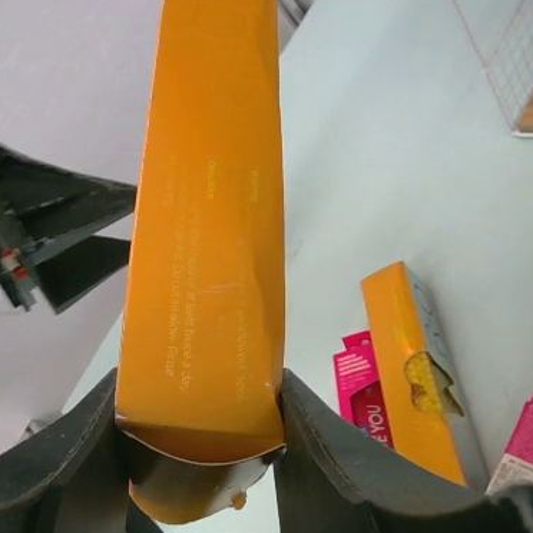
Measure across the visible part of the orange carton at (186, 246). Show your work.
True size: about 3.8 cm
Opposite edges: (132, 246), (282, 246)
Size in the image = 282 - 132 = 150 px
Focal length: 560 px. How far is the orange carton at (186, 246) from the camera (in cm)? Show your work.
Distance = focal length * true size / size in the image = 560 * 3.8 / 150 = 14.2 cm
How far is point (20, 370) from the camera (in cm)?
77.6
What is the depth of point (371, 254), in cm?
52.7
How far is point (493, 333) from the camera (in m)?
0.415
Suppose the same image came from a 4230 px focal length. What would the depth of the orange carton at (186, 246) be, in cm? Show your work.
Distance = focal length * true size / size in the image = 4230 * 3.8 / 150 = 107.2 cm
